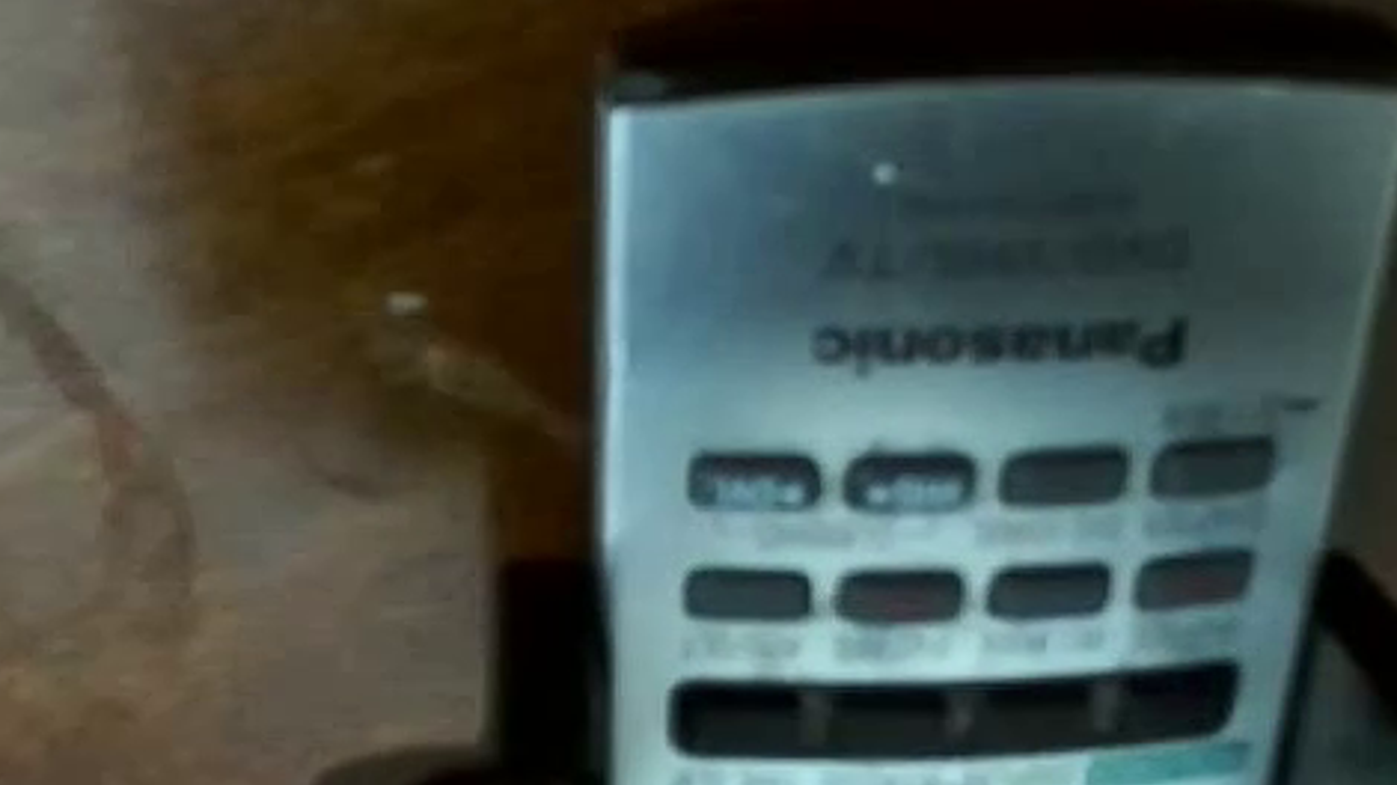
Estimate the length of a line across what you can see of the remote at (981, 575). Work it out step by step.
Physical span ≈ 4.9 cm
Edge pixels: (601, 570), (1311, 581)
Span in pixels = √((1311 - 601)² + (581 - 570)²) = 710 px
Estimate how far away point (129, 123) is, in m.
0.16
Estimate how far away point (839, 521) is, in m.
0.15
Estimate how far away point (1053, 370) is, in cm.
14.1
